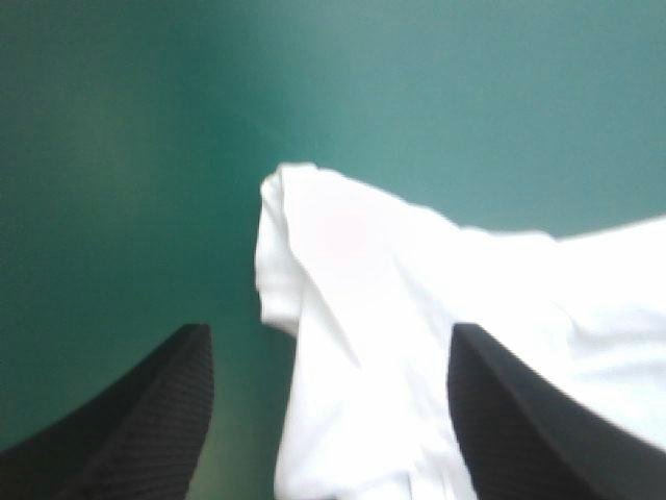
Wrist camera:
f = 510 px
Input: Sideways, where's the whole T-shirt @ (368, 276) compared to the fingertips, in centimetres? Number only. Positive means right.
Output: +2.1
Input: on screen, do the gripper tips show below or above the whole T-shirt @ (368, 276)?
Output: below
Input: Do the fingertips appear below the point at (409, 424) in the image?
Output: no
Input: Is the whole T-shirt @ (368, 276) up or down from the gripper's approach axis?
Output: down
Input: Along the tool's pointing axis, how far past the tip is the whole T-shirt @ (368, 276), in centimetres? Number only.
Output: 13.9
